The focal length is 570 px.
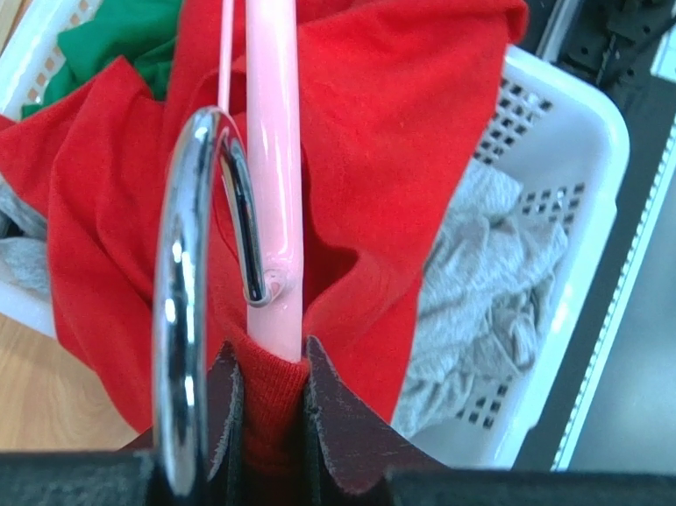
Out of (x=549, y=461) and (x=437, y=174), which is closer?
(x=437, y=174)

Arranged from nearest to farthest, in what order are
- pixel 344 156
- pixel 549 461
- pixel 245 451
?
pixel 245 451 → pixel 344 156 → pixel 549 461

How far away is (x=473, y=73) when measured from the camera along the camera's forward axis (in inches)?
12.07

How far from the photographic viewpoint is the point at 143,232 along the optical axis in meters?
0.29

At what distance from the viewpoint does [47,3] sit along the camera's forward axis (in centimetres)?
30.5

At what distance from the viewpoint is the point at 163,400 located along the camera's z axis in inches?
2.36

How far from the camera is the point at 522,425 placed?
1.053ft

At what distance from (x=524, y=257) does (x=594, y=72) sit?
224 millimetres

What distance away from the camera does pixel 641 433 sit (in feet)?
1.43

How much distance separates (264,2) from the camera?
0.13 meters

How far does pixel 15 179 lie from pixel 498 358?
279 millimetres

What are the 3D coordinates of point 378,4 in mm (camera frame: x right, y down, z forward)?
(18, -120, 282)

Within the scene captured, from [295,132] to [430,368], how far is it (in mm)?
216

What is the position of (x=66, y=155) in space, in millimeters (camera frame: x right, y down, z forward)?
(-139, -50, 279)

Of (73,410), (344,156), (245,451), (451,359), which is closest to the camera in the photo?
(245,451)

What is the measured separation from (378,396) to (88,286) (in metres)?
0.15

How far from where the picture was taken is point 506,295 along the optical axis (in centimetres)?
32.8

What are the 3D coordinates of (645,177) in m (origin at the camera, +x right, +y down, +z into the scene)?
(0.236, -0.058, 0.467)

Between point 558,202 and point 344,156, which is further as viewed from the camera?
point 558,202

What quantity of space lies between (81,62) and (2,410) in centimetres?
23.9

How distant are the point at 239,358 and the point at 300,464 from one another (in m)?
0.03

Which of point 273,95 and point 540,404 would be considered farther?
point 540,404

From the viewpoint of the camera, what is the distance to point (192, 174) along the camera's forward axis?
68 millimetres
